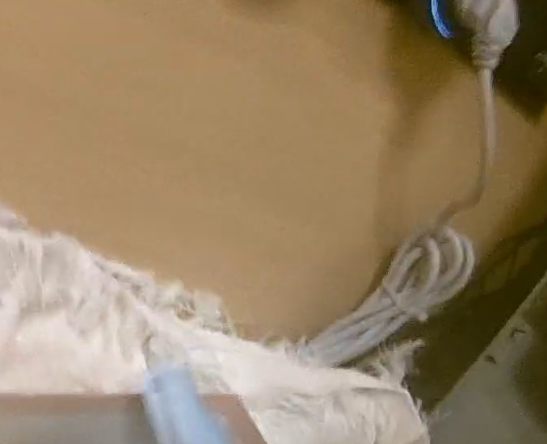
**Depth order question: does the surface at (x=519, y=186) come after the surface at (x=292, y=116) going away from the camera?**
Yes

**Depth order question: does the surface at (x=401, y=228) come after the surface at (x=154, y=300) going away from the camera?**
Yes

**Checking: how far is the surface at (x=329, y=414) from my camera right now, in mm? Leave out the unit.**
401

